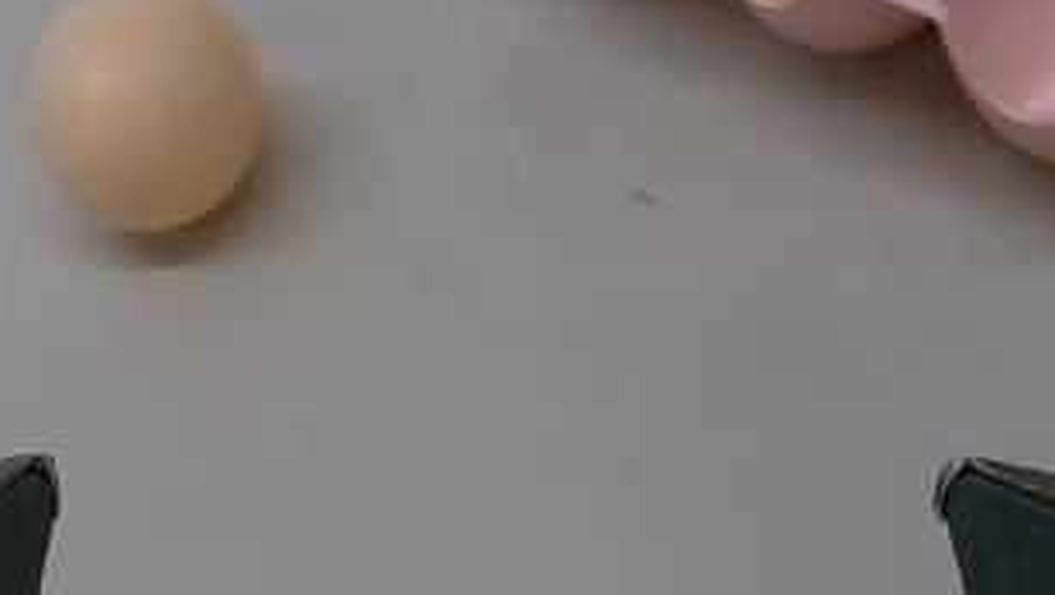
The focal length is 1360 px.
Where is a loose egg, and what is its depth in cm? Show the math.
Position in the image: (146, 104)
Edge pixels: (38, 140), (257, 67)
Apparent size = sqrt((257 - 38)^2 + (140 - 67)^2) = 231 px
True size ≈ 3.7 cm
Distance = focal length * true size / apparent size = 1360 * 3.7 / 231 = 21.8 cm
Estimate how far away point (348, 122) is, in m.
0.237
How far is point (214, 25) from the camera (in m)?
0.216
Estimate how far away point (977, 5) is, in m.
0.194
